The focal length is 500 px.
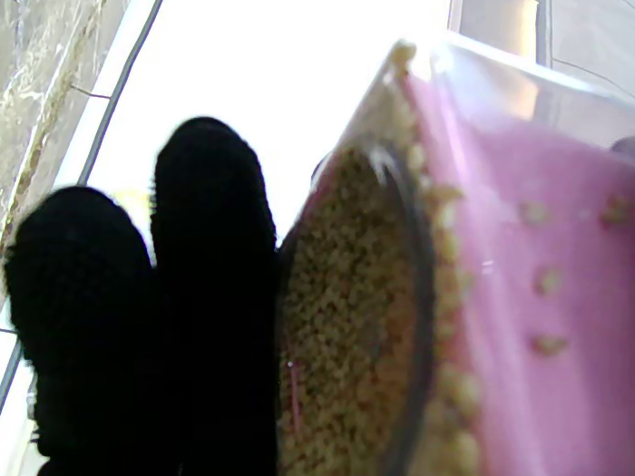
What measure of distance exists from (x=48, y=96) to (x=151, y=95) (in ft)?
0.375

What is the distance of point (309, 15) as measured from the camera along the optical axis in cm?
59.2

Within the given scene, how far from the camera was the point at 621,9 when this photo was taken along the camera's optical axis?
0.706m

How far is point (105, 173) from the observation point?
50.9cm

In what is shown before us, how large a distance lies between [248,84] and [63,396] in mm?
506

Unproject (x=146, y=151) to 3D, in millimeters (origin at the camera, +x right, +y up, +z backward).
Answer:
(-165, 84, -520)

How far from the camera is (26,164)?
43.2 cm

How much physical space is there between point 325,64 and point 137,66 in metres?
0.196

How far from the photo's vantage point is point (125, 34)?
56.6 centimetres

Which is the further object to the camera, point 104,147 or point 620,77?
point 620,77

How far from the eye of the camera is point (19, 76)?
38.4 cm

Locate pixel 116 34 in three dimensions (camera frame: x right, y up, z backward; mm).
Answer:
(-207, 213, -567)

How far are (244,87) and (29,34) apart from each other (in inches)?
8.29

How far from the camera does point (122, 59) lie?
0.556 metres

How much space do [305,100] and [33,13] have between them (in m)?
0.252

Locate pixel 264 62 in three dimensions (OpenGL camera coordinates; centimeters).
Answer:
(-5.4, 19.1, -56.6)

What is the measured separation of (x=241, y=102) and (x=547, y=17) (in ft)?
1.433

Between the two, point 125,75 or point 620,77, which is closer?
point 125,75

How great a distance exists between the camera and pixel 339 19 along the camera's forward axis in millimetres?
595

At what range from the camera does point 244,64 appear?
1.843ft
